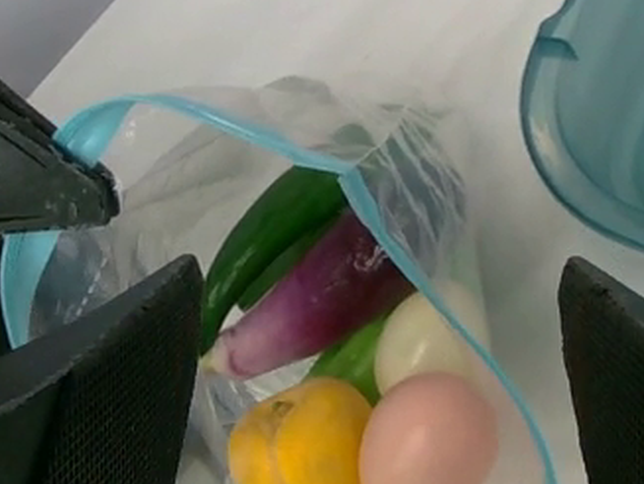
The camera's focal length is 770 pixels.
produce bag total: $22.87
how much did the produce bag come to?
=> it came to $22.87.
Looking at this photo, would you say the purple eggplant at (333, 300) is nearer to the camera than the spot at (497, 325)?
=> yes
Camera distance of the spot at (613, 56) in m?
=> 0.367 m
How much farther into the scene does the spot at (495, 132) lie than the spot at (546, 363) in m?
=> 0.061 m
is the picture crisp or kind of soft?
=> it's a bit soft and lacking in fine detail, but things are still easy to make out.
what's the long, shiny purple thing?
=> an eggplant
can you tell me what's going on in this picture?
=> a dark gripper is by an open clear plastic bag with a blue rim, with fruit and veggie shaped items inside and a teal container off to the right on a white surface.
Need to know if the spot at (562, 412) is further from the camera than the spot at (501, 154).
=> no
